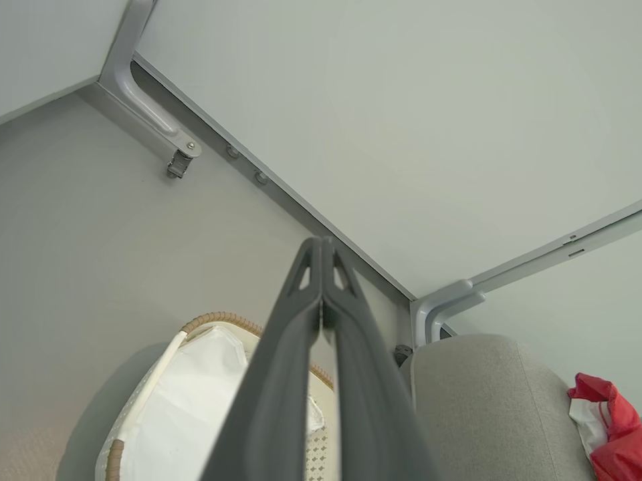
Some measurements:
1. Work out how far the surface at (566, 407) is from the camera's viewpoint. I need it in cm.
55.1 cm
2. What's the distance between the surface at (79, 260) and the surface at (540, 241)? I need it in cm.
94.6 cm
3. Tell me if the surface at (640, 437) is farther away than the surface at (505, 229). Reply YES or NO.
NO
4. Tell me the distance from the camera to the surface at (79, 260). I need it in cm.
46.9 cm
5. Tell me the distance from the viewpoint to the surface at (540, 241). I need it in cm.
77.8 cm
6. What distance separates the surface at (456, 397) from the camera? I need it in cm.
59.6 cm
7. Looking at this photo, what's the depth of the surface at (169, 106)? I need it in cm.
75.7 cm
